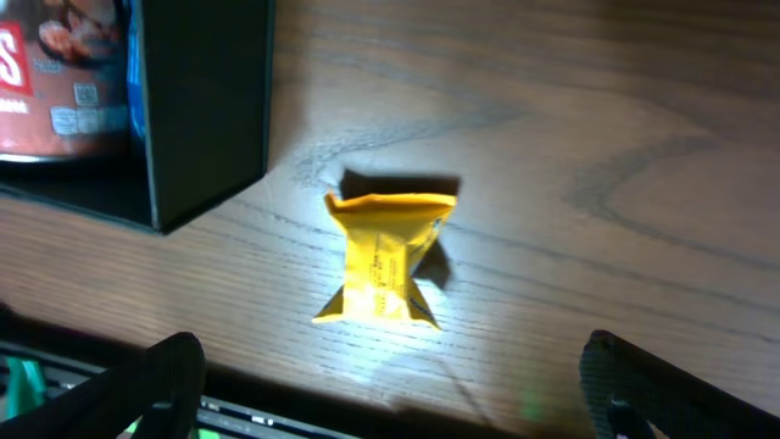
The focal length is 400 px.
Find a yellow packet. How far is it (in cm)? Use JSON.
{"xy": [391, 224], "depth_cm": 18.5}
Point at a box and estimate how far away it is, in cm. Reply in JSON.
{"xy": [204, 38], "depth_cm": 14.2}
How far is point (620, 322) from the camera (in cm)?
20.4
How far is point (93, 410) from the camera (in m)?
0.064
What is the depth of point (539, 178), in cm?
18.6
